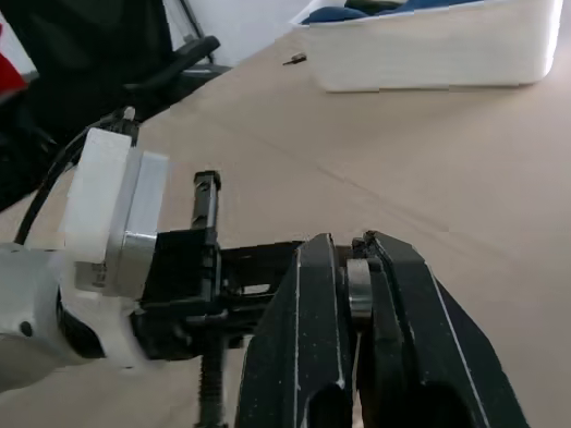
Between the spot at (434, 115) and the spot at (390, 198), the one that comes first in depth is the spot at (390, 198).
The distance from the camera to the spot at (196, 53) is 92.3 cm.
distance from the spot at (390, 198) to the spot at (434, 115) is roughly 11.1 cm
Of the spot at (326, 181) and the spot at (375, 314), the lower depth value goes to the spot at (375, 314).
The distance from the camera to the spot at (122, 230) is 14.7 cm.
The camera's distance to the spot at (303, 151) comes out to 42.9 cm.
